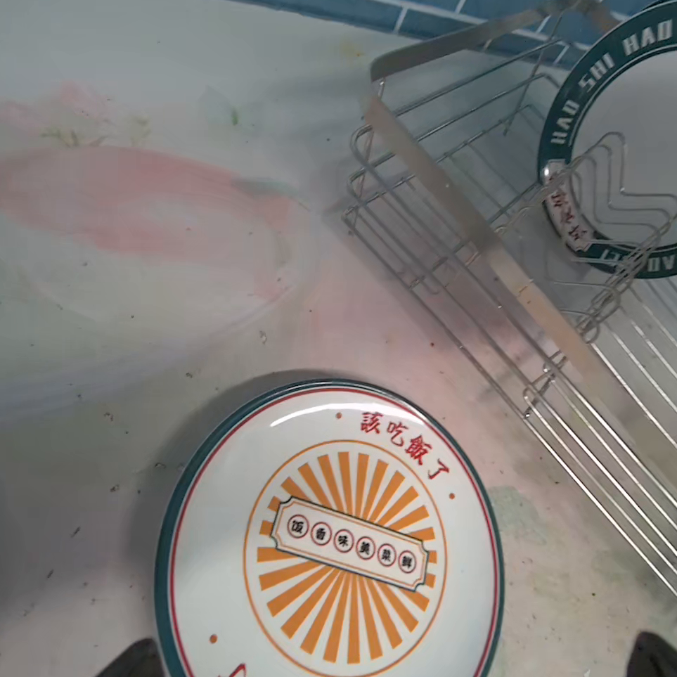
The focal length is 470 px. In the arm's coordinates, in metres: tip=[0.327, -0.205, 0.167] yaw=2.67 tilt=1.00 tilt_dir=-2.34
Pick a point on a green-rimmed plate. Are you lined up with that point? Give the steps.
Green-rimmed plate: pixel (633, 90)
Where the gripper would land if lowered vertically: (248, 651)
Offset right in the picture: about 0.209 m
Offset up in the picture: about 0.337 m
Picture right, in the arm's axes = (cos(yaw), sin(yaw)) = (cos(2.67), sin(2.67)) = (-0.891, 0.454)
Picture up, in the arm's axes = (-sin(yaw), cos(yaw)) = (-0.454, -0.891)
Move = offset right * picture right + offset up * picture up = 0.209 * (-0.891, 0.454) + 0.337 * (-0.454, -0.891) = (-0.339, -0.205) m
New position = tip + move = (0.327, -0.205) + (-0.339, -0.205) = (-0.012, -0.410) m
Distance to move = sqrt((-0.339)^2 + (-0.205)^2) = 0.396 m
Lined up (within 0.02 m)? 0.396 >= 0.02, so no
